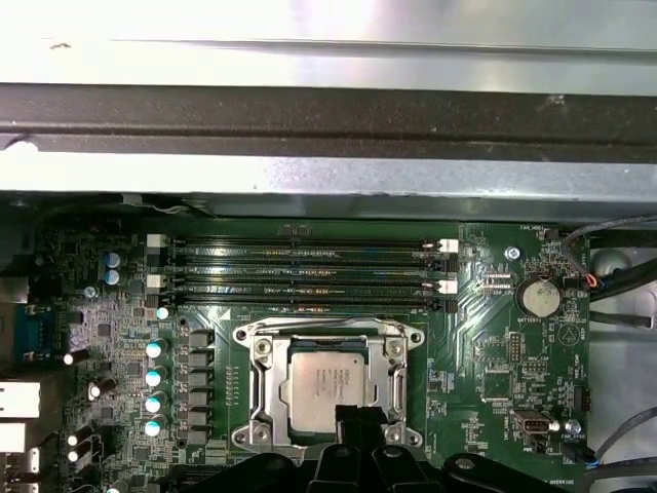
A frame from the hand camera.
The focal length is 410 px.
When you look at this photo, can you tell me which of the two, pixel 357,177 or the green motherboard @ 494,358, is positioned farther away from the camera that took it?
The green motherboard @ 494,358

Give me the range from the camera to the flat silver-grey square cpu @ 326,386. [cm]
21 centimetres

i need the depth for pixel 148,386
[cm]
22 centimetres

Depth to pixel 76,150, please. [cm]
7 centimetres

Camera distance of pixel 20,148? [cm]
7 centimetres

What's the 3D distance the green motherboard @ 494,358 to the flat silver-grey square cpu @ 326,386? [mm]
93 millimetres

